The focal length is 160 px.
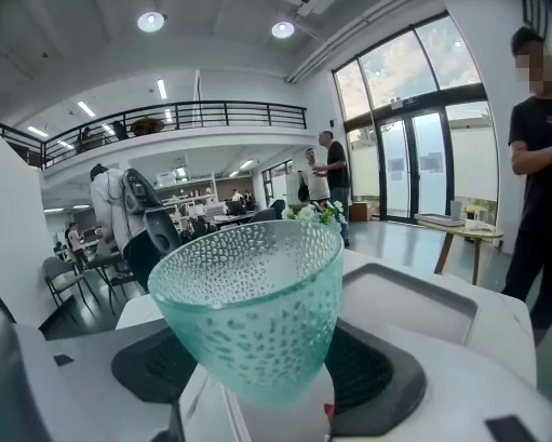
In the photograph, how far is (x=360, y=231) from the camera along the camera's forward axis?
10.204 feet

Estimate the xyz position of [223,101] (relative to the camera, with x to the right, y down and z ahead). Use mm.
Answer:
(-1338, -3245, 3772)

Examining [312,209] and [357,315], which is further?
[312,209]

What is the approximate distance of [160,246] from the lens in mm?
1133

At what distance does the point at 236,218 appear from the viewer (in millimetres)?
1864

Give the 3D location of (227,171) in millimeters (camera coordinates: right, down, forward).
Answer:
(-1777, -1873, 5835)

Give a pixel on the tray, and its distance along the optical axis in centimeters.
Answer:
(405, 277), 29.4 centimeters

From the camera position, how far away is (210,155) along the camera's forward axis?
14.759ft

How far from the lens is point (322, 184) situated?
8.951ft

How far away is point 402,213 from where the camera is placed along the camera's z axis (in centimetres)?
330.8

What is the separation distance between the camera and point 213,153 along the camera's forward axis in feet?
14.811

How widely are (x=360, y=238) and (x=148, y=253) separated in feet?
10.027

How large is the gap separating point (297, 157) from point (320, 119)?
1.570 metres

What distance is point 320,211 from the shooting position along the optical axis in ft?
1.549

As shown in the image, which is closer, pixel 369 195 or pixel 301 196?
pixel 369 195

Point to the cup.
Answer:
[251, 305]

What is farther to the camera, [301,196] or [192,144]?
[301,196]

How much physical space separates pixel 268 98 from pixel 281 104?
424 millimetres

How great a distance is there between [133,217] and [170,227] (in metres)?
0.334
